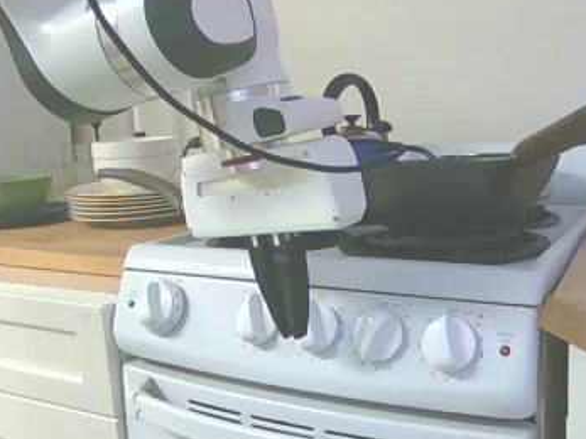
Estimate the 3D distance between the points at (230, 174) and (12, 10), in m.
0.213
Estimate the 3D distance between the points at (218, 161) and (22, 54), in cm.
18.0
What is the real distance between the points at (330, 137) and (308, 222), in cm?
7.1
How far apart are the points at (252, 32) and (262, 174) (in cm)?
12.3
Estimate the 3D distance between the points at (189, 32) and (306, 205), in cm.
16.5
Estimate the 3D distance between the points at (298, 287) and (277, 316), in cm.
3.5
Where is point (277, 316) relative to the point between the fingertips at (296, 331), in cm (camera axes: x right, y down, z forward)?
-1.7, -1.5, -0.5
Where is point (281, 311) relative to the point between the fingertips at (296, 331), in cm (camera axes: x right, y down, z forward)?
-1.3, -2.0, -0.9
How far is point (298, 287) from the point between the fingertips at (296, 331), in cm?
4.5
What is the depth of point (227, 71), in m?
0.500
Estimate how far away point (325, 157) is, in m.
0.524
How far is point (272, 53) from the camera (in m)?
0.570
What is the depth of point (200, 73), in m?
0.479
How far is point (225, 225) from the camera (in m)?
0.617
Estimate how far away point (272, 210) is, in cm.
57.3
